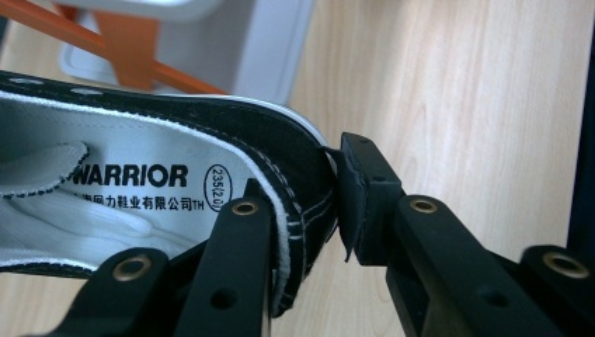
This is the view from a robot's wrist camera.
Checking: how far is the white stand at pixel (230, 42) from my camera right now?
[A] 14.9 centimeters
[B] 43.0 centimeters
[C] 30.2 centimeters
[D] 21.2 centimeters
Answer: C
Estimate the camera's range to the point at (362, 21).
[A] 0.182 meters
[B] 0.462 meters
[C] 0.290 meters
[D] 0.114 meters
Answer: C
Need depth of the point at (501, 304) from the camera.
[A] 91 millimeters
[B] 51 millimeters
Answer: B
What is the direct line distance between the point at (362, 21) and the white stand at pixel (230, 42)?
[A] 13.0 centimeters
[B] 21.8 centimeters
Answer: A
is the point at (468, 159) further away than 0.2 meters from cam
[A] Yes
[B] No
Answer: A
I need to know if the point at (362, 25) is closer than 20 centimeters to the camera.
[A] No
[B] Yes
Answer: A
